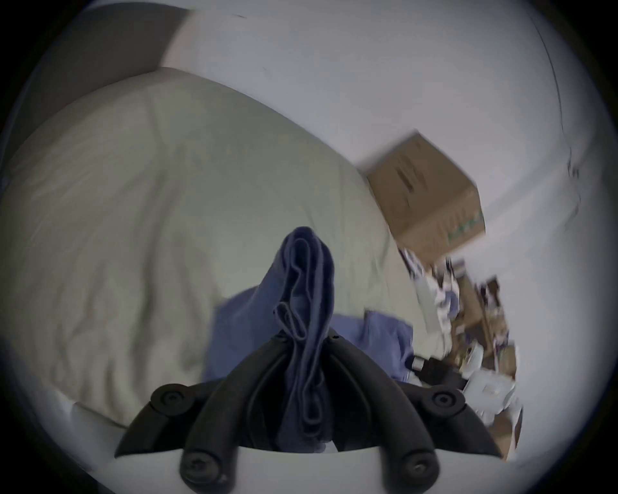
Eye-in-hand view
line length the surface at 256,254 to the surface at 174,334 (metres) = 0.185
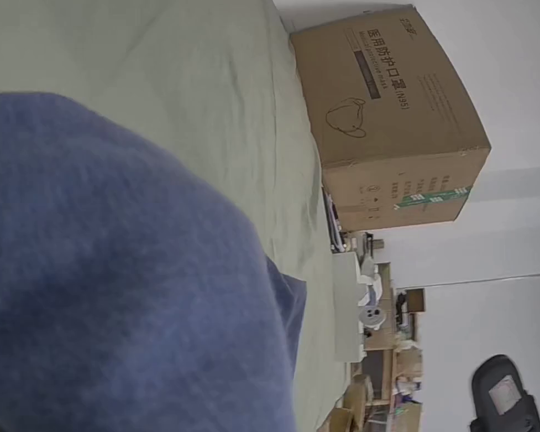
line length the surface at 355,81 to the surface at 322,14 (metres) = 0.327
